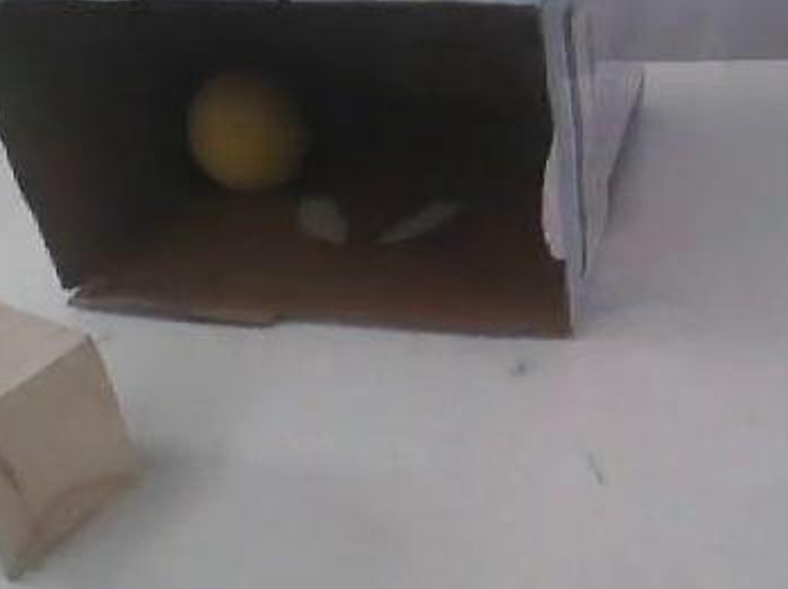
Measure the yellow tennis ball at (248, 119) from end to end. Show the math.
Physical size ≈ 5.7 cm
Opposite edges: (248, 73), (248, 190)
Apparent size = 190 - 73 = 117 px
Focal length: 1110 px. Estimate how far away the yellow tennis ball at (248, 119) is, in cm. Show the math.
Depth = focal length * physical size / apparent size = 1110 * 5.7 / 117 = 54.1 cm
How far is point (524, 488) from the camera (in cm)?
38.4
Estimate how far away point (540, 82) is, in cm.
39.1
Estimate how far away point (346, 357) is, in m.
0.46
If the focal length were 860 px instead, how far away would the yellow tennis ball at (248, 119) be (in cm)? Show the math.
Depth = focal length * physical size / apparent size = 860 * 5.7 / 117 = 41.9 cm
